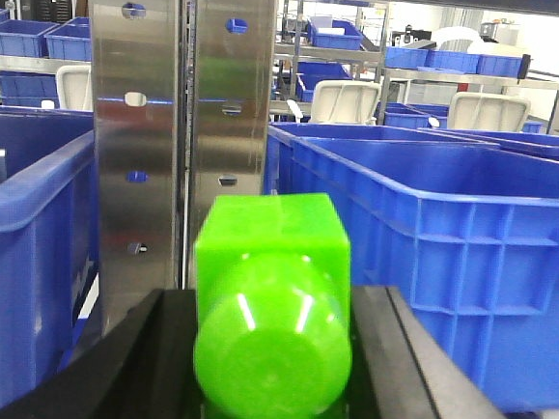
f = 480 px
Give a pixel on a steel post, and its distance along the optical axis in inches.
(x=222, y=132), 11.5 inches

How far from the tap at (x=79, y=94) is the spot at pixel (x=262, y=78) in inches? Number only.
not visible

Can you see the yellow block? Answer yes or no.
no

Locate a large blue bin and estimate the distance from the camera (inches).
(x=431, y=263), 12.3 inches

Find a bright green block and give the pixel.
(x=268, y=312)

